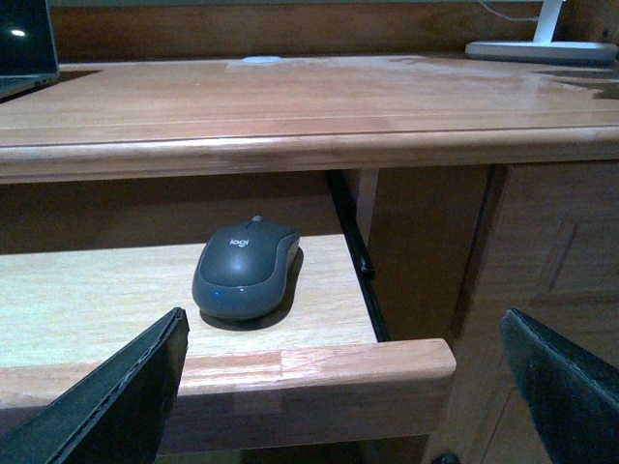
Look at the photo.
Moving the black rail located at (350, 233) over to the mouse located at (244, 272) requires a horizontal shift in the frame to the left.
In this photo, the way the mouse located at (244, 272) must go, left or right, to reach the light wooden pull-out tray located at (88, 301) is left.
